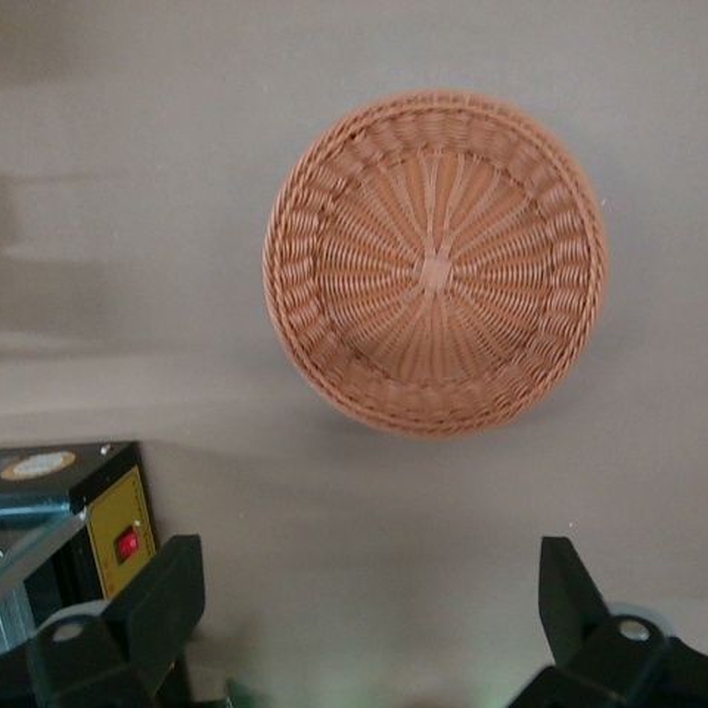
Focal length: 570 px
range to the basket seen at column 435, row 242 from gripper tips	39 cm
